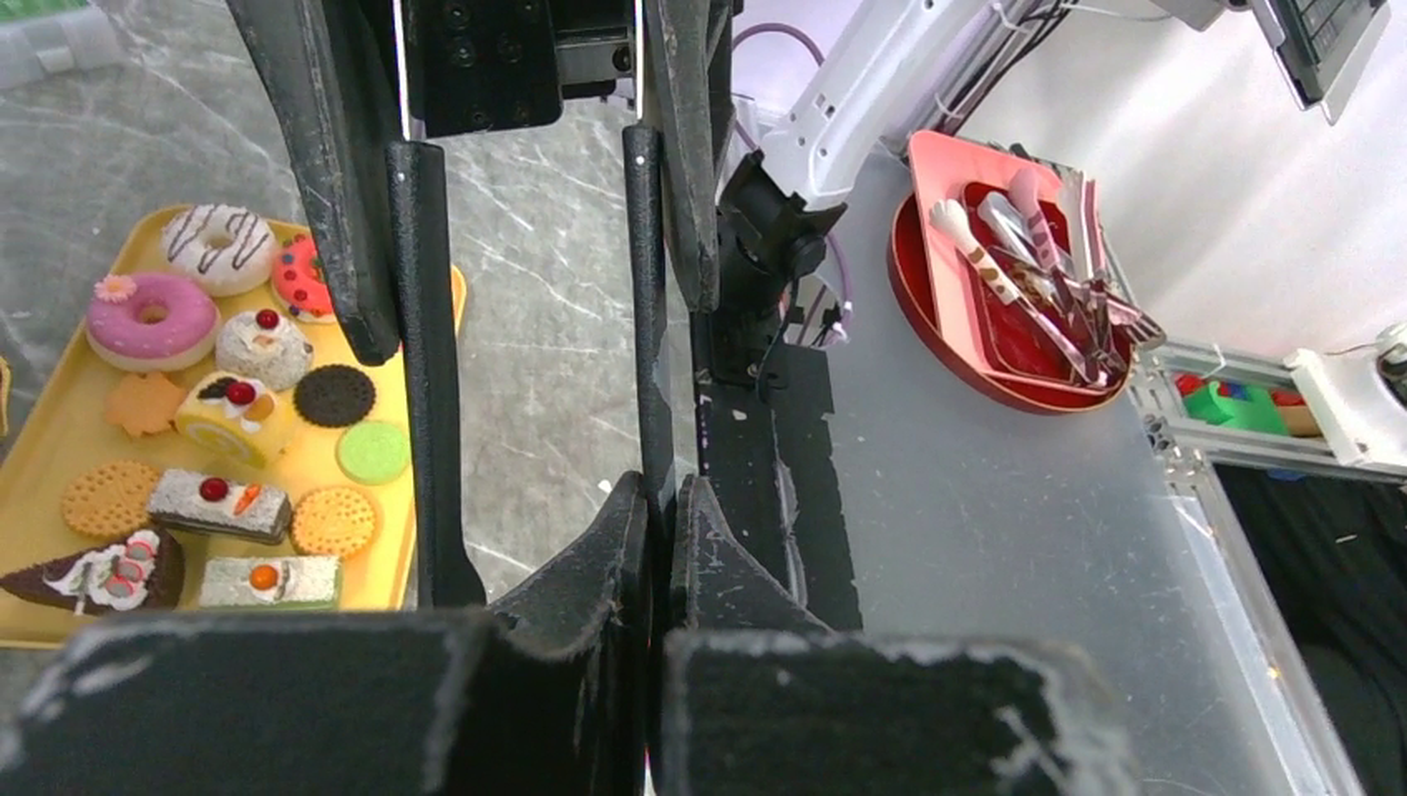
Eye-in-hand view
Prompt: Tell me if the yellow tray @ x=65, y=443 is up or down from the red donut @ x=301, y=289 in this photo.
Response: down

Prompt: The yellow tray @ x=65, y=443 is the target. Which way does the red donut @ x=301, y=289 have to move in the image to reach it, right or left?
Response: left

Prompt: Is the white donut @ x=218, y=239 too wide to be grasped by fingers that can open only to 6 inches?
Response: no

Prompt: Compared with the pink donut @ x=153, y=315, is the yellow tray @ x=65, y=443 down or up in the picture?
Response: down

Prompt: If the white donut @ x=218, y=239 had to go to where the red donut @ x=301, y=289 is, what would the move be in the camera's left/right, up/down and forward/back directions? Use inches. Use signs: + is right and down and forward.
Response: 2.2, 1.3, 0.1

